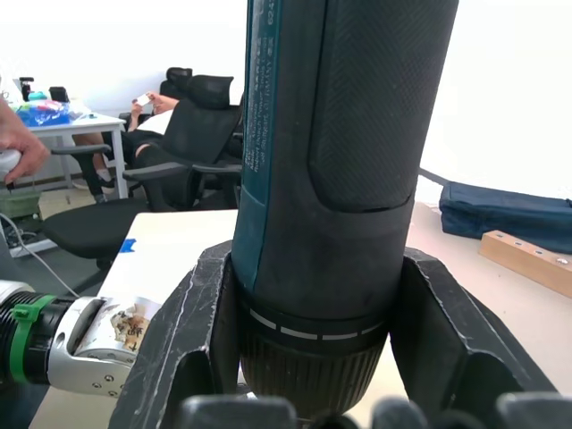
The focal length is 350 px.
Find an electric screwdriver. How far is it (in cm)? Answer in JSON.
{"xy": [344, 71], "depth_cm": 5.5}
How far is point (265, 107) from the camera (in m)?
0.061
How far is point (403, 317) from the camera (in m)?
0.076
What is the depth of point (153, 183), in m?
1.275
